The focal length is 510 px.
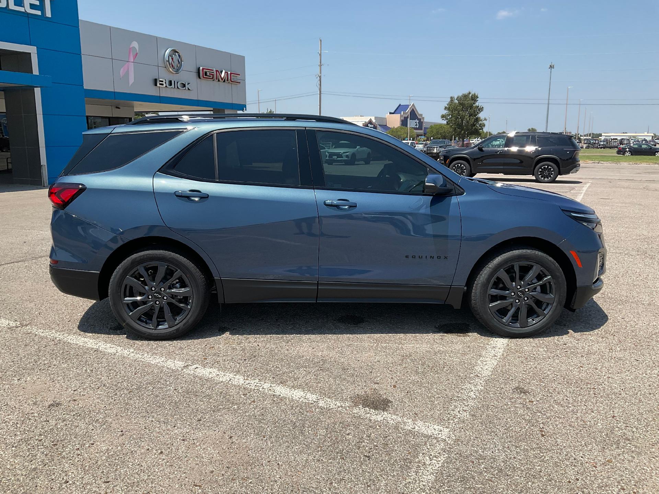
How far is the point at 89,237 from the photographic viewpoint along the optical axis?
4098mm

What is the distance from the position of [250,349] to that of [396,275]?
1.32 metres

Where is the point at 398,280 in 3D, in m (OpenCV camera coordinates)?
(0.57, 0.27, 4.19)

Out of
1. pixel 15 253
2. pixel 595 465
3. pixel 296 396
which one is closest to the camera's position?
pixel 595 465

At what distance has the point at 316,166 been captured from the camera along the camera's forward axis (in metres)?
4.18

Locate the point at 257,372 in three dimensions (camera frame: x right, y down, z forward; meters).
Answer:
(-0.51, 0.90, 3.69)

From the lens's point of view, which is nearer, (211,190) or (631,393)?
(631,393)

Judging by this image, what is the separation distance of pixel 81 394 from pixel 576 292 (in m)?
3.83

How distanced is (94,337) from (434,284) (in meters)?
2.89

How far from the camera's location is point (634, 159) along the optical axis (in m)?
39.6

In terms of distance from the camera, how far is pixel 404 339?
428 centimetres

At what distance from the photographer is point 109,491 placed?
2.45 m

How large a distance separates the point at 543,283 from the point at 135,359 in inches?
130

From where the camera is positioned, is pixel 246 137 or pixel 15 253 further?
pixel 15 253

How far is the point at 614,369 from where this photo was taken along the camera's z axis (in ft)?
12.3

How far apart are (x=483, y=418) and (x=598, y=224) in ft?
7.42

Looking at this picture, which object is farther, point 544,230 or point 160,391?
point 544,230

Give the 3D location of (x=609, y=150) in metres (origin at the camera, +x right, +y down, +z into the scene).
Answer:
(37.86, -13.04, 69.44)

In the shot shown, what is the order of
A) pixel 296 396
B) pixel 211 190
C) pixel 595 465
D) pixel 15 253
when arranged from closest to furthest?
pixel 595 465 → pixel 296 396 → pixel 211 190 → pixel 15 253

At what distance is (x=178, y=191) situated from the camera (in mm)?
4082

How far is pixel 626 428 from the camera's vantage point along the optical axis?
9.81 feet

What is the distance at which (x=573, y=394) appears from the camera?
3385 mm

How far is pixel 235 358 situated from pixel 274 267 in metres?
0.77
